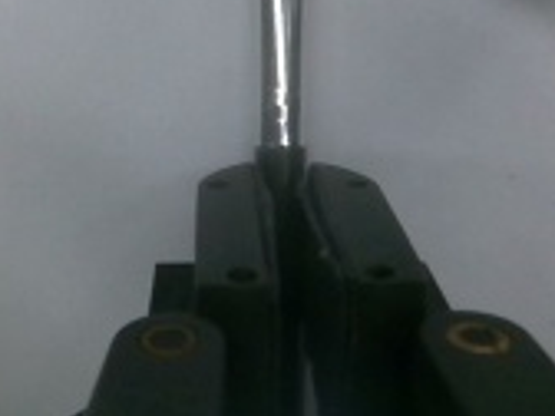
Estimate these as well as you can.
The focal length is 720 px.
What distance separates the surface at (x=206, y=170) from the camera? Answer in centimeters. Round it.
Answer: Its depth is about 11 centimeters.
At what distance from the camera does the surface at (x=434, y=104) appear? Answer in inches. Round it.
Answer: I'd say 4 inches.
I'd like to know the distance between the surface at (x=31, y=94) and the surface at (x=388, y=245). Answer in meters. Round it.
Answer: 0.06 meters or so.
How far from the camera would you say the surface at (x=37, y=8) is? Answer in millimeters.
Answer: The surface at (x=37, y=8) sits about 107 millimeters away.
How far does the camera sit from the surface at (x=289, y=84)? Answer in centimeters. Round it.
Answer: 11 centimeters or so.
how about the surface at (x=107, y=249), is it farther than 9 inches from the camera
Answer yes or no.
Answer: No.
